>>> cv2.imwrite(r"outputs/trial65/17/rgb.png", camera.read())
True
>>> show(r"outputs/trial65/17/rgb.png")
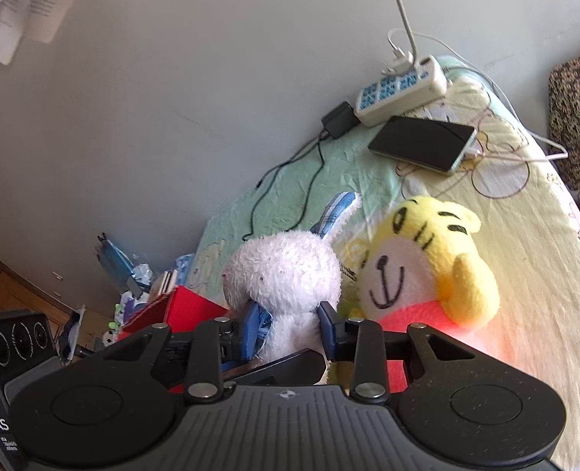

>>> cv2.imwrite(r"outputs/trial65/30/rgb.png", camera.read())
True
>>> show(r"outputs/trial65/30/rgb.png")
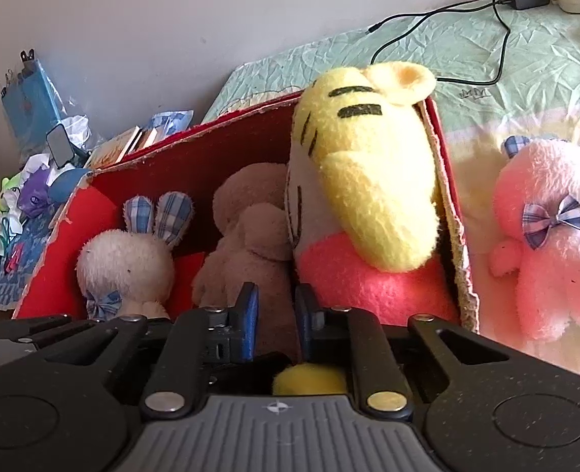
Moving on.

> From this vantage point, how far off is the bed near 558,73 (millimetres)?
299 millimetres
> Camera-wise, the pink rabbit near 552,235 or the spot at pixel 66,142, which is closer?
the pink rabbit near 552,235
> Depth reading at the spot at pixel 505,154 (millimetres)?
267 millimetres
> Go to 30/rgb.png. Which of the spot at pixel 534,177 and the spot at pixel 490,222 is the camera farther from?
the spot at pixel 490,222
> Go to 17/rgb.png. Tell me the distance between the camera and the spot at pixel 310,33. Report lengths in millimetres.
396 millimetres
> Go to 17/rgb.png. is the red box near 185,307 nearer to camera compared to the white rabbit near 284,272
no
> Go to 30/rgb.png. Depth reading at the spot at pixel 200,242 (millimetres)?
334 millimetres
